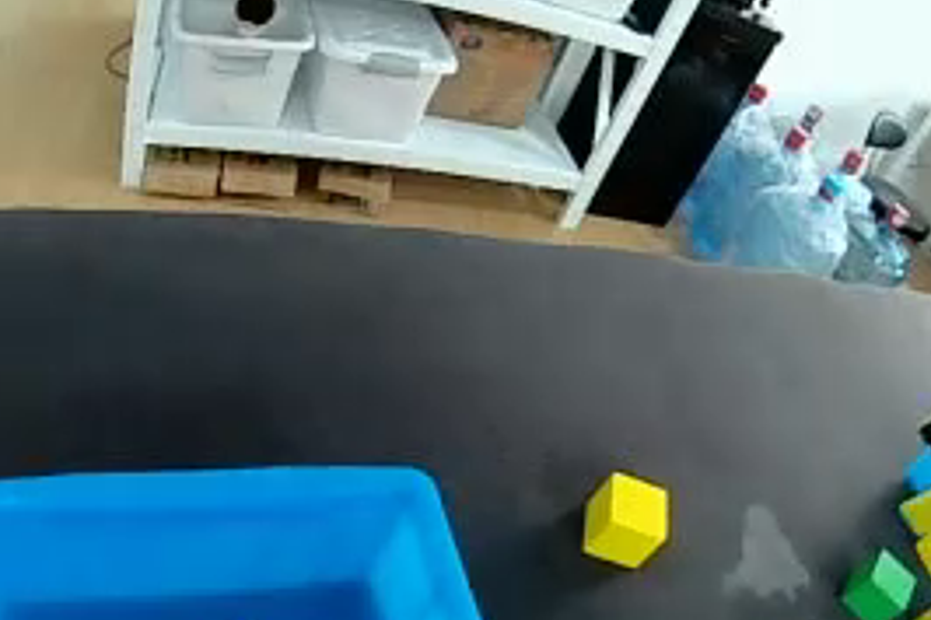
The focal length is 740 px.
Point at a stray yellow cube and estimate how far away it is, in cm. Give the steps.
Pixel: (624, 523)
Opposite edges: (613, 563), (641, 480)
Span in the image = √((641 - 613)² + (563 - 480)²) = 88 px
Actual span ≈ 4.2 cm
Distance = focal length · actual span / span in the image = 740 · 4.2 / 88 = 35.3 cm
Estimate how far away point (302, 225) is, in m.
0.422
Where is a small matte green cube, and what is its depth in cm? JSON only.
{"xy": [883, 590], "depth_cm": 37.1}
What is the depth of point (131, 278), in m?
0.343
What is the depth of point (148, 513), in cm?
21.0
